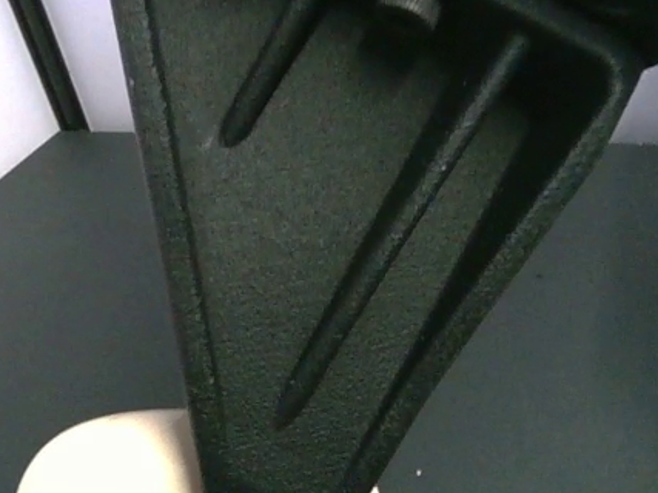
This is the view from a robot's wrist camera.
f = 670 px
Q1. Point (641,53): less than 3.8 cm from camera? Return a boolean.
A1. False

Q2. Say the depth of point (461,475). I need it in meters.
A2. The camera is 0.385 m from point (461,475).

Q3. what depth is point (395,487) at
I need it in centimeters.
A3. The depth is 38.2 cm.

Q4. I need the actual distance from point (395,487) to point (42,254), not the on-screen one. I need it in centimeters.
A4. They're about 41.4 cm apart.

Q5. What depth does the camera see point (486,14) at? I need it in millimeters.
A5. Roughly 76 mm from the viewpoint.

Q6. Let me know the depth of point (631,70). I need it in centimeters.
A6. Looks like 7.8 cm.

